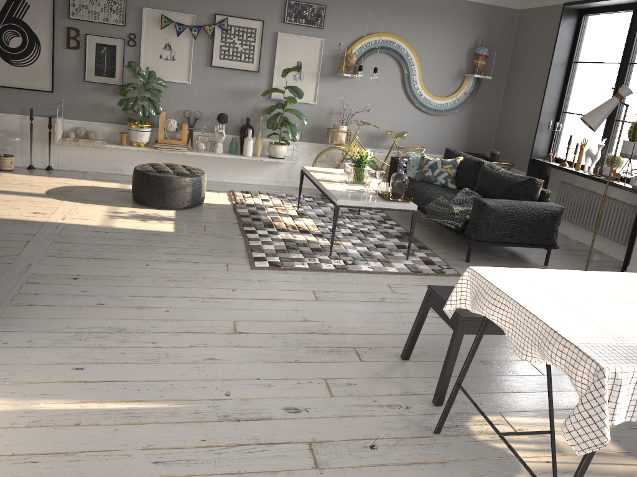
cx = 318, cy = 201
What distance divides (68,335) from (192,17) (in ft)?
14.8

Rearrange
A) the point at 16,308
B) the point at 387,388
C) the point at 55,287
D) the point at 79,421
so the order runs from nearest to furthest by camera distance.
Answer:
the point at 79,421 < the point at 387,388 < the point at 16,308 < the point at 55,287

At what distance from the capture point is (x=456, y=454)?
2340 mm

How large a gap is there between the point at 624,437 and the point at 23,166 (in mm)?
6326

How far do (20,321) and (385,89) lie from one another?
530 cm

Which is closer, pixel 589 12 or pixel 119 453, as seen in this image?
pixel 119 453

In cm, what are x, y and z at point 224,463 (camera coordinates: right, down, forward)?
(-36, 101, 211)

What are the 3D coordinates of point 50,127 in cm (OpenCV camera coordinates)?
(-304, -83, 625)

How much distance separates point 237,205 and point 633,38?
4430 millimetres

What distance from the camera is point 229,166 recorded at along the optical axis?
694 centimetres

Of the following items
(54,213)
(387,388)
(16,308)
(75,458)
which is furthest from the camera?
(54,213)

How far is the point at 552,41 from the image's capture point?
6.58 m

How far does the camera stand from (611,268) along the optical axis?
5.39 meters

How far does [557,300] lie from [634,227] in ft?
12.3

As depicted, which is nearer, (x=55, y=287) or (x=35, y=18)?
(x=55, y=287)

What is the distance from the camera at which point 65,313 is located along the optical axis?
310 centimetres

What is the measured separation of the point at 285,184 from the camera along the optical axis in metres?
7.15

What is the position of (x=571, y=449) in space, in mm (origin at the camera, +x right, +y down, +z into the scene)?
(1137, 1119, 2475)

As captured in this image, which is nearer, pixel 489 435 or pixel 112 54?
pixel 489 435

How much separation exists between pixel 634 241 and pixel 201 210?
4183mm

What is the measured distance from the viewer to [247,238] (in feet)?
15.7

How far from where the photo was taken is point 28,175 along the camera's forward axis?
6024mm

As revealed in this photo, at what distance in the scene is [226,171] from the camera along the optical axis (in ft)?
22.8
